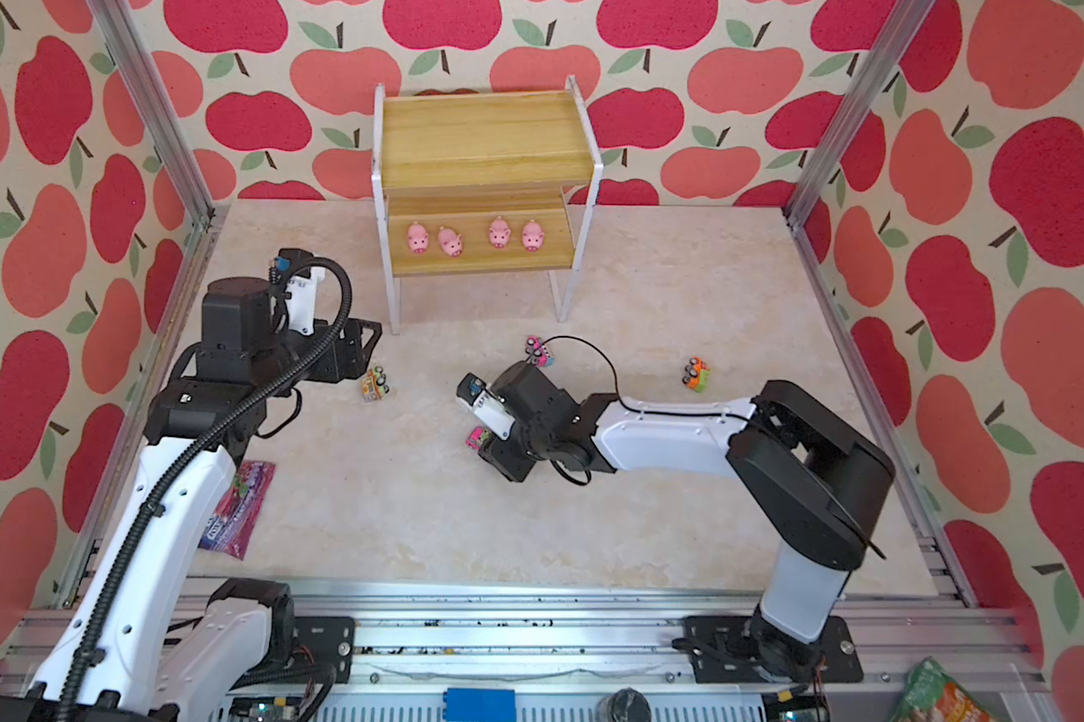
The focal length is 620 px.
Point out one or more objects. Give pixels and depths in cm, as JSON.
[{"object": "pink toy pig", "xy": [451, 243], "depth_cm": 93.6}, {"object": "pink toy pig front", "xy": [532, 234], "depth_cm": 95.0}, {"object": "pink toy pig", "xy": [418, 238], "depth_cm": 94.3}, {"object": "wooden two-tier shelf white frame", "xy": [468, 182], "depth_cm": 80.2}]
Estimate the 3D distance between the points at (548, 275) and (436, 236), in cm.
27.0
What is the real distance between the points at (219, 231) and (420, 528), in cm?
70.0
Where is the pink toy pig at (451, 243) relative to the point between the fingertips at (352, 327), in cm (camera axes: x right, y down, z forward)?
11.8, -11.2, 16.5
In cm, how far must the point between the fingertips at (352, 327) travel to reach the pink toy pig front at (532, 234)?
32.7
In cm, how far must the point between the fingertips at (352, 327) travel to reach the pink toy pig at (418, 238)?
22.0
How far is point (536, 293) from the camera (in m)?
1.10
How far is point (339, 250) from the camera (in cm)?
117.4
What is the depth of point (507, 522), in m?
0.86
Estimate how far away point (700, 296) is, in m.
1.10
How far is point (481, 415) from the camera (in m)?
0.84
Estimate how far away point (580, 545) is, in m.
0.84
